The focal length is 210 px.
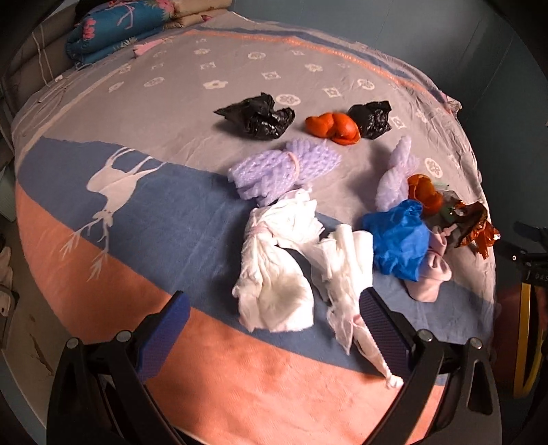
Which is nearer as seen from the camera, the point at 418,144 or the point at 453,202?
the point at 453,202

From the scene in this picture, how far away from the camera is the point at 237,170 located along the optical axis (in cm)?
17.2

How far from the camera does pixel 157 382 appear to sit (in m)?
0.113

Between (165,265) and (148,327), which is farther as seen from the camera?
(165,265)

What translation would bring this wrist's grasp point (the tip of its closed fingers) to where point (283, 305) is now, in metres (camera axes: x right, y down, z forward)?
(0.006, 0.017, 0.012)

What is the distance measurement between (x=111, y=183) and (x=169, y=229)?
4.12 inches

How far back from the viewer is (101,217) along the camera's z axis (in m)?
0.161

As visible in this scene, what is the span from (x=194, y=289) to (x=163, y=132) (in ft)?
0.748

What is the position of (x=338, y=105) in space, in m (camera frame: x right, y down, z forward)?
(0.121, -0.240, 0.332)

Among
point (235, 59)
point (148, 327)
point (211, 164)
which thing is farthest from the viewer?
point (235, 59)

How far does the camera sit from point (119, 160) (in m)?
0.203

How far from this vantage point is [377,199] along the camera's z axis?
209 millimetres

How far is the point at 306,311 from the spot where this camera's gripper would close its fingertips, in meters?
0.039

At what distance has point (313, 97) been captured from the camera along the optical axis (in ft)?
1.099

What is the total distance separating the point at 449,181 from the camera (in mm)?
285

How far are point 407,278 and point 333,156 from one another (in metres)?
0.152

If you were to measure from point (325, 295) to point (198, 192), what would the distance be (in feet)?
0.510

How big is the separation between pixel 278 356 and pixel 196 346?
0.063 m

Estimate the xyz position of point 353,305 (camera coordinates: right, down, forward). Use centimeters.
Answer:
(5.8, 5.3, 14.2)

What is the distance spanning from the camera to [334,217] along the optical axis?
20.9cm

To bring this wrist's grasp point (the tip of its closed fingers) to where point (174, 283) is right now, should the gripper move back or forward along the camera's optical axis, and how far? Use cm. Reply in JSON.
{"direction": "forward", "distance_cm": 2.5}

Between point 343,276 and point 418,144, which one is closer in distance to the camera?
point 343,276

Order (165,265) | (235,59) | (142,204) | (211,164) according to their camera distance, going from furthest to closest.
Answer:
1. (235,59)
2. (211,164)
3. (142,204)
4. (165,265)

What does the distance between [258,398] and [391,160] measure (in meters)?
0.306

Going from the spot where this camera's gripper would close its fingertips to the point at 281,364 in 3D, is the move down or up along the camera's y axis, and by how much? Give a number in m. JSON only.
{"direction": "down", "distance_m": 0.064}

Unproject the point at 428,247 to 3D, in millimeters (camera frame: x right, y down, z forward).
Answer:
(154, 15, 170)

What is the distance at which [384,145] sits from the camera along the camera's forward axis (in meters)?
0.295
